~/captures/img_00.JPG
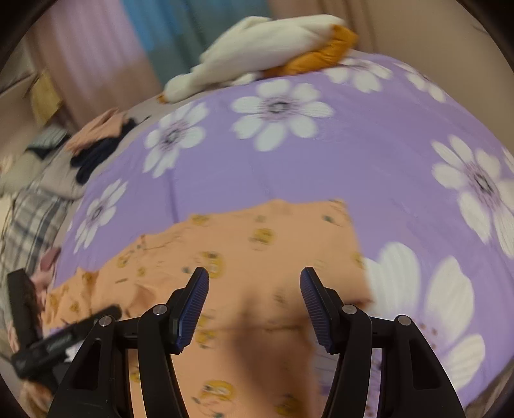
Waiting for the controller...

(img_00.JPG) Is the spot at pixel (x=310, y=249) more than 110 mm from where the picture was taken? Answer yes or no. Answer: yes
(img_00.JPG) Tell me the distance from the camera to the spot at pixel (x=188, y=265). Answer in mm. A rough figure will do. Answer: 247 mm
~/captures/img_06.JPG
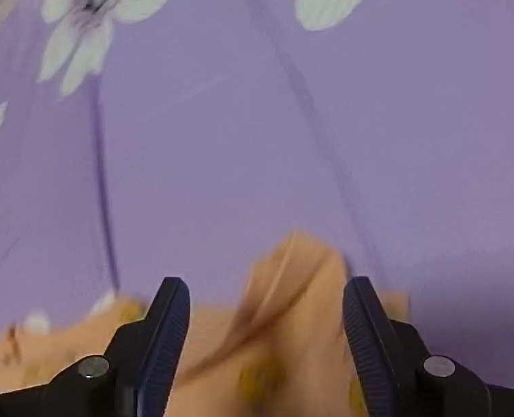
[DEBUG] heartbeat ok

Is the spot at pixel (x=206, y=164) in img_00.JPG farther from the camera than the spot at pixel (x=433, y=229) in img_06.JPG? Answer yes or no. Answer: yes
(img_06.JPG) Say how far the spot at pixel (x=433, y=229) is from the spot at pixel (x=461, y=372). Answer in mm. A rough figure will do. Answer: 124 mm
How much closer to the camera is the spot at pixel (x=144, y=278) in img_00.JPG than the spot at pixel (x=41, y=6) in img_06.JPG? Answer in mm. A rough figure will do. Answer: 217 mm
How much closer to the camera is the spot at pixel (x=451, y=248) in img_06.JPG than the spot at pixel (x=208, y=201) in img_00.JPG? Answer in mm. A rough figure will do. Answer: 143 mm
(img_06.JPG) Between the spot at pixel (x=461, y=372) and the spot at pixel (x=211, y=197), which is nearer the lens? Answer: the spot at pixel (x=461, y=372)
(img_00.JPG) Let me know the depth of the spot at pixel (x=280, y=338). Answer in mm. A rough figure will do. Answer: 165 mm
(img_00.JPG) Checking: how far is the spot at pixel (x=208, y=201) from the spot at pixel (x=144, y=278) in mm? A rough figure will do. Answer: 163 mm
